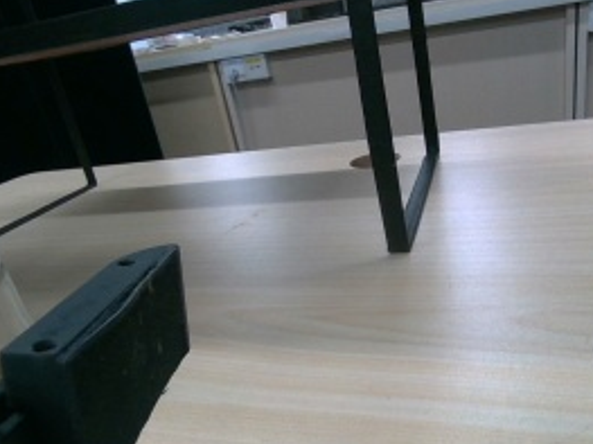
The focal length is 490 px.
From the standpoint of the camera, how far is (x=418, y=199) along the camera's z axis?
376 millimetres

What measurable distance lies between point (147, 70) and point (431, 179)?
61.01 inches

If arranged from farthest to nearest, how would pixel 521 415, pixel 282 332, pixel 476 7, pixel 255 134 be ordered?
pixel 255 134 → pixel 476 7 → pixel 282 332 → pixel 521 415

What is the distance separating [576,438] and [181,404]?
158 mm

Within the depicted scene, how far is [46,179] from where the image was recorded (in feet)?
2.44

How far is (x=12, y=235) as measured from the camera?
1.678ft

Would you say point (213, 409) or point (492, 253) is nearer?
point (213, 409)

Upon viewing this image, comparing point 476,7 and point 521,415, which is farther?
point 476,7

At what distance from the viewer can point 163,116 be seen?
5.961 ft

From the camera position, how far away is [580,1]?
1295mm

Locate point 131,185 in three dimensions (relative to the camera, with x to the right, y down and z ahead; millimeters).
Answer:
(-197, -43, 616)

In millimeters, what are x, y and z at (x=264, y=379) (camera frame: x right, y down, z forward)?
(-14, 71, 221)

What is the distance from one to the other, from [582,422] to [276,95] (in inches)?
63.10

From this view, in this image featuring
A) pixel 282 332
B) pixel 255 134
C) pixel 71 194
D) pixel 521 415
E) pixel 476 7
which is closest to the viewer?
pixel 521 415

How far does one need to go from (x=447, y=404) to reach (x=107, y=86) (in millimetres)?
1376

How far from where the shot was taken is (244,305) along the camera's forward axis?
0.29 m

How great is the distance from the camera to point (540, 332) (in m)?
0.21

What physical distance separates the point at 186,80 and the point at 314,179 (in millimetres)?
1368

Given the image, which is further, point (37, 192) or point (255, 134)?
point (255, 134)

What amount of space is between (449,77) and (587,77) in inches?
15.62

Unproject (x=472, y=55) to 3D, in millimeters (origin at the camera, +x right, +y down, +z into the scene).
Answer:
(532, -503, 1445)

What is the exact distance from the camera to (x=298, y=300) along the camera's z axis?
0.907 ft

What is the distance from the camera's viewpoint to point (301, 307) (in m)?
0.27
